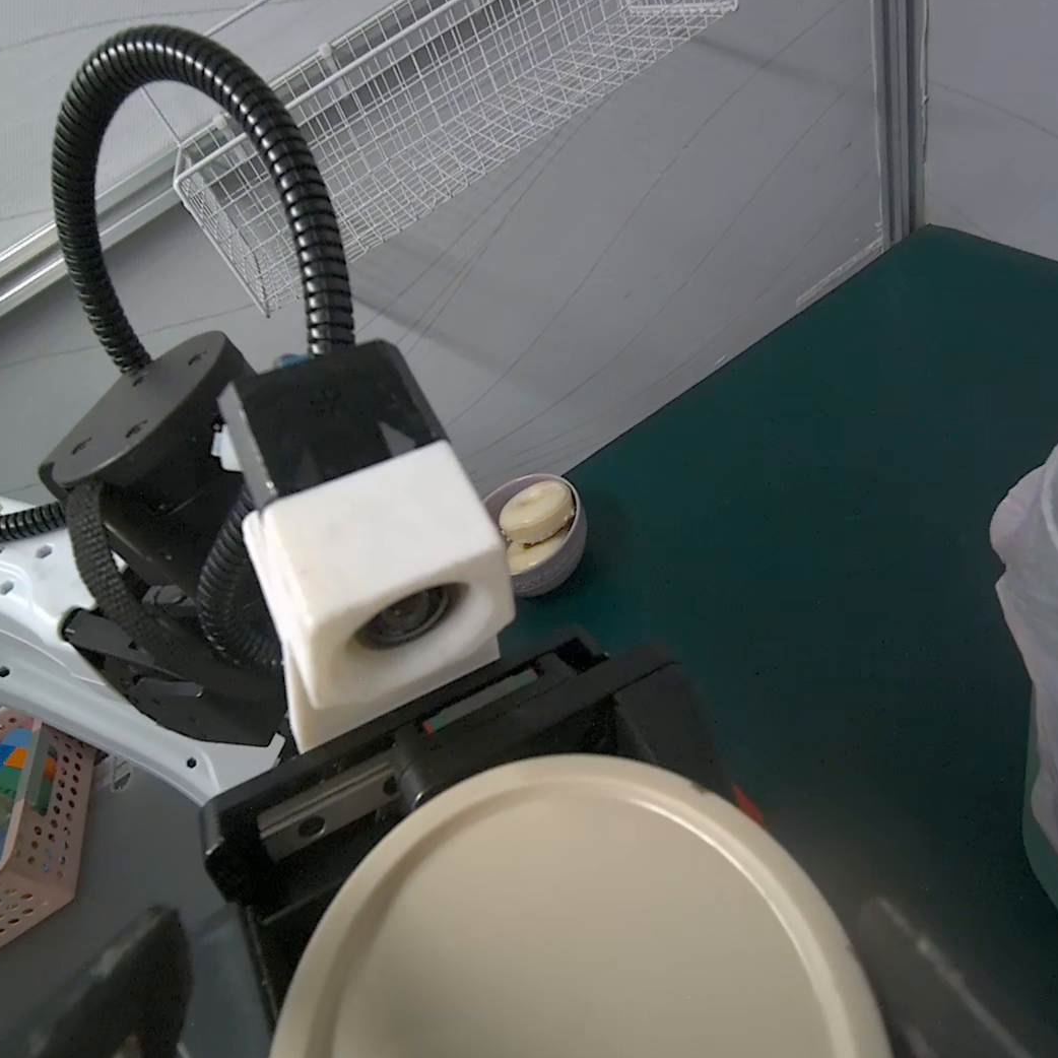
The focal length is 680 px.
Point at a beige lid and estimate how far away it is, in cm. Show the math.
Position in the image: (579, 996)
Edge pixels: (299, 968), (858, 968)
Apparent size = 858 - 299 = 559 px
Actual size ~ 7.7 cm
Distance from the camera = focal length * actual size / apparent size = 680 * 7.7 / 559 = 9.4 cm
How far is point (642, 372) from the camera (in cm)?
77.8
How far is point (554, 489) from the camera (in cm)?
62.9
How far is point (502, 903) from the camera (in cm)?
10.3
